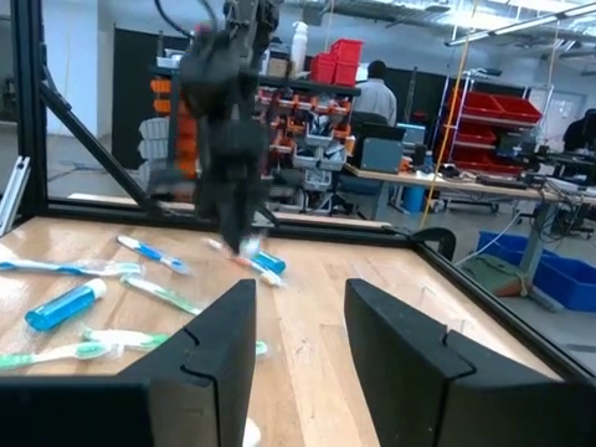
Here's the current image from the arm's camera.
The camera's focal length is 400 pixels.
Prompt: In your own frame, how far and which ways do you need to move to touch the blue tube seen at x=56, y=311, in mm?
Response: left by 224 mm, down by 173 mm, forward by 260 mm

